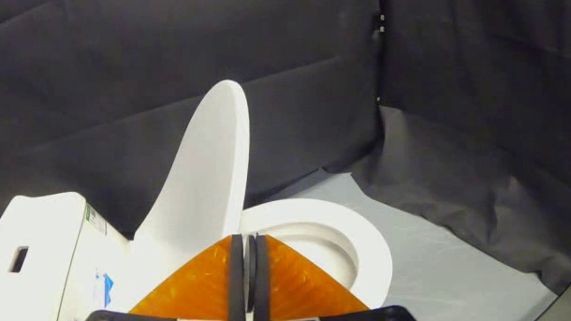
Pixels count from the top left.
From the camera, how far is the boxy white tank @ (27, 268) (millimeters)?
291 millimeters.
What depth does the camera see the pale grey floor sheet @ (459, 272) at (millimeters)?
749 millimeters.
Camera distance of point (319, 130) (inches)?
37.7 inches.
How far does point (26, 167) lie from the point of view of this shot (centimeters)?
64.5 centimeters.
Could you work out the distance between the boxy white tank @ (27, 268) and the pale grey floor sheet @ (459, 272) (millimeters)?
1002 millimeters.
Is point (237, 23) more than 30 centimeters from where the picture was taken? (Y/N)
Y.
